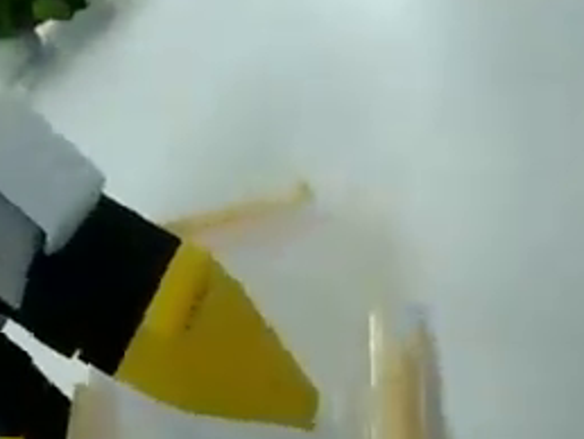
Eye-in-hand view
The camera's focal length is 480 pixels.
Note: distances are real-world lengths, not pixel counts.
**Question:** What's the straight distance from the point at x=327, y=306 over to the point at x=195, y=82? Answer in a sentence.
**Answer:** The distance separating the point at x=327, y=306 and the point at x=195, y=82 is roughly 0.241 m.

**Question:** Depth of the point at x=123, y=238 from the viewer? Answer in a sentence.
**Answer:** The point at x=123, y=238 appears at a camera distance of 0.085 m.

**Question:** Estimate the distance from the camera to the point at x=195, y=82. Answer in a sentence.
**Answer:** The point at x=195, y=82 appears at a camera distance of 0.377 m.

